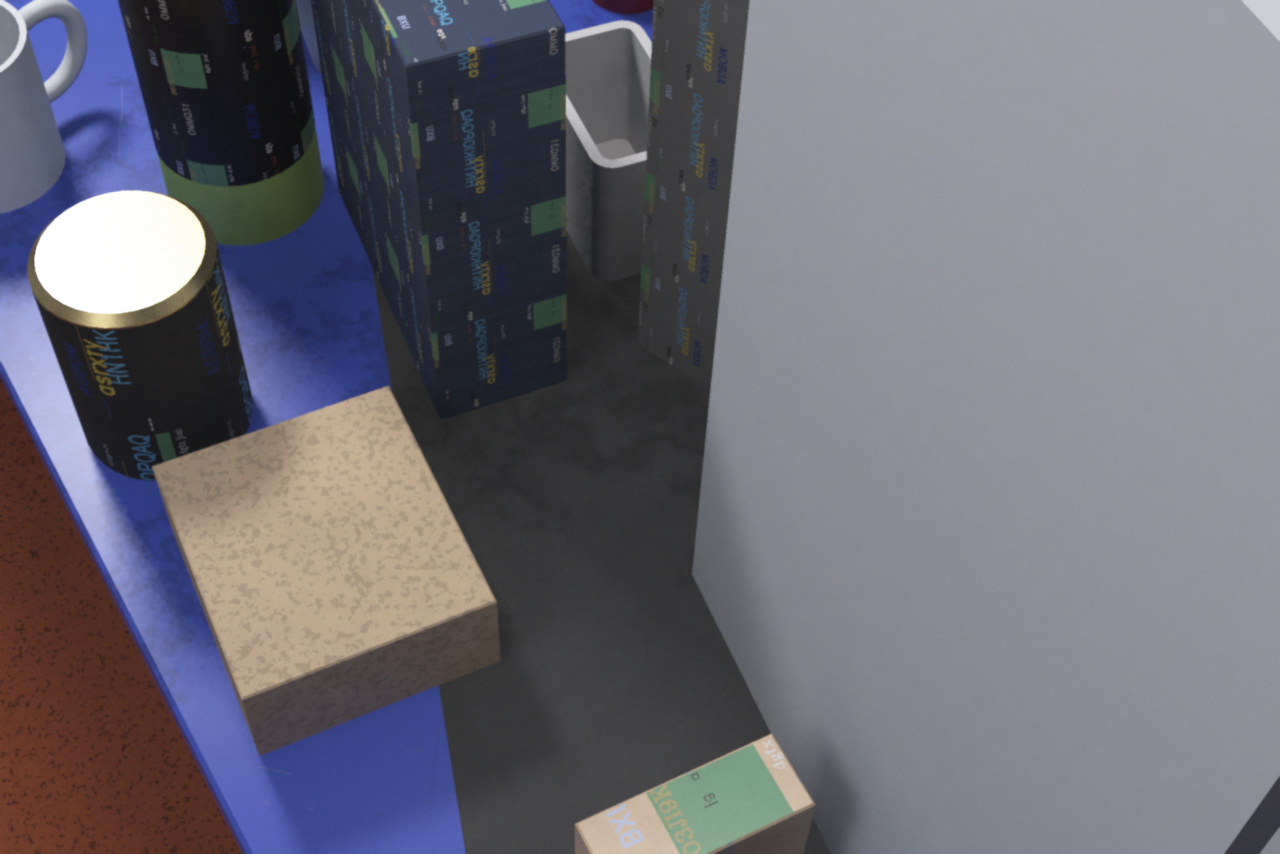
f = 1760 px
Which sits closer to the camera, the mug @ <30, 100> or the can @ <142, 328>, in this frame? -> the can
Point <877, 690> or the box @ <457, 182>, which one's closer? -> point <877, 690>
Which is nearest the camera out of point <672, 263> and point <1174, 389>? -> point <1174, 389>
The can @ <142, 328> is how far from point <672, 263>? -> 224 mm
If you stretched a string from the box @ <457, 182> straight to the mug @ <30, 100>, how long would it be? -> 272 mm
